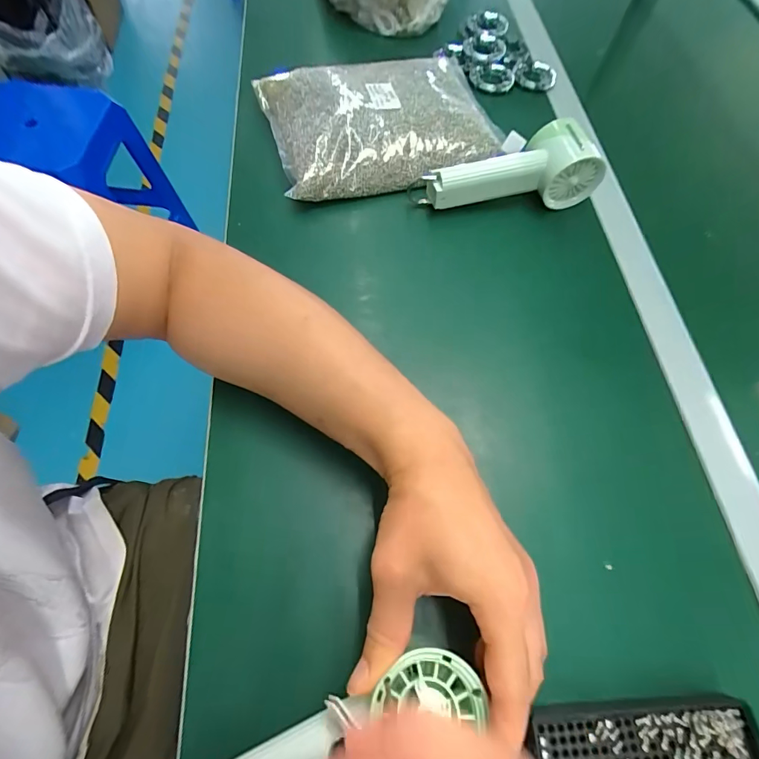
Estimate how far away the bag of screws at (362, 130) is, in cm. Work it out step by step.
Opposite edges: (282, 169), (502, 133)
Physical size: about 24.4 cm
Size in the image = sqrt((502 - 282)^2 + (169 - 133)^2) = 223 px
Focal length: about 420 px
Depth = focal length * physical size / size in the image = 420 * 24.4 / 223 = 46.0 cm
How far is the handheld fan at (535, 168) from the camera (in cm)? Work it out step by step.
Opposite edges: (419, 203), (586, 133)
Physical size: about 18.3 cm
Size in the image = sqrt((586 - 419)^2 + (203 - 133)^2) = 181 px
Depth = focal length * physical size / size in the image = 420 * 18.3 / 181 = 42.5 cm
